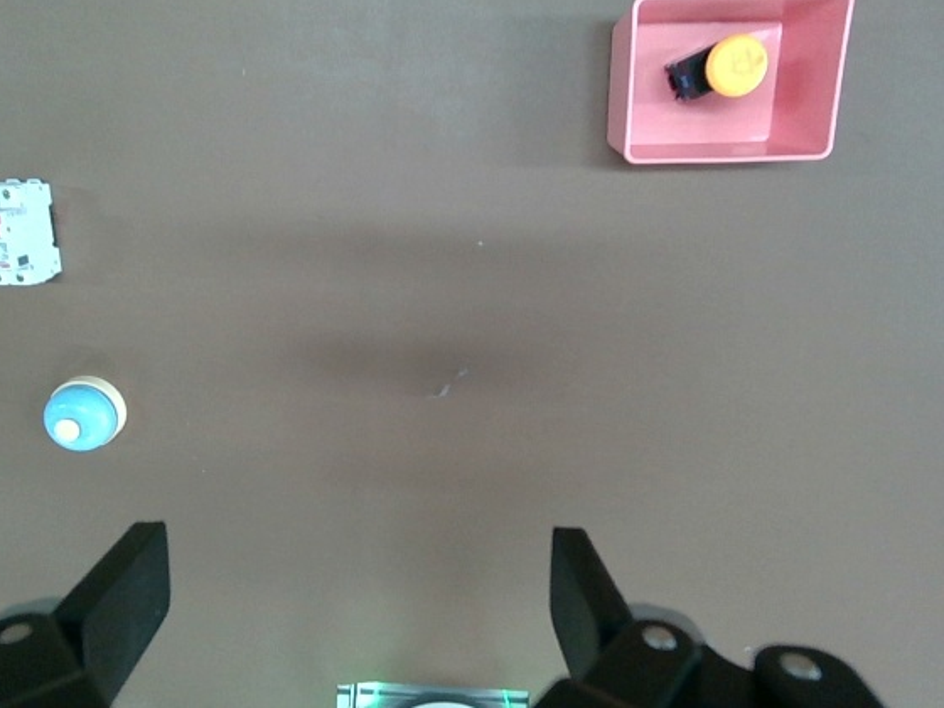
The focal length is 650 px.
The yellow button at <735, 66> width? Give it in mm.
Something like 40mm.
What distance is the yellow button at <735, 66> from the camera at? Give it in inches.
That's 16.7in.
